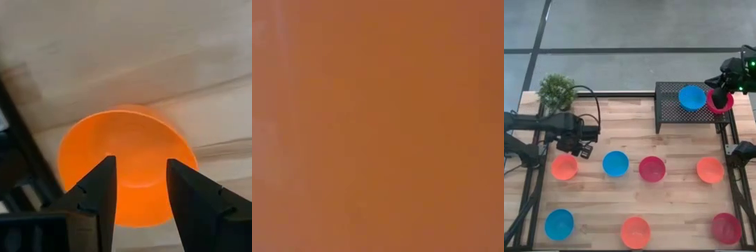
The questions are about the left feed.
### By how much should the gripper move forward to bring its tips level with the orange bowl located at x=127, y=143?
10.8 centimeters.

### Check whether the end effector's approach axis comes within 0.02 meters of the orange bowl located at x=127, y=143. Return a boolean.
False

